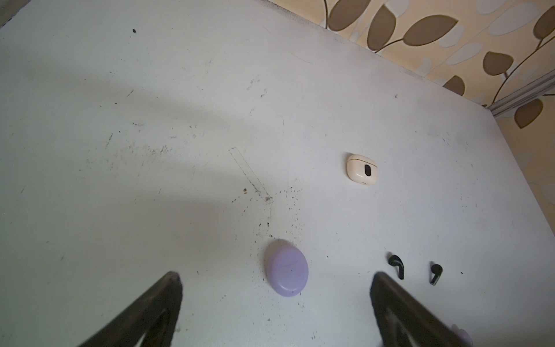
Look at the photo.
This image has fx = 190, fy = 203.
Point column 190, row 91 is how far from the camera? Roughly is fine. 0.28 meters.
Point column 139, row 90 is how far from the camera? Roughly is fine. 0.26 meters.
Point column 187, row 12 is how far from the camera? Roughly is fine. 0.34 meters.
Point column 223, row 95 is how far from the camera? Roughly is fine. 0.30 meters.
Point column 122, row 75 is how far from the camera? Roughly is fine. 0.26 meters.
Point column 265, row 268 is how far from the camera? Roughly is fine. 0.23 meters.
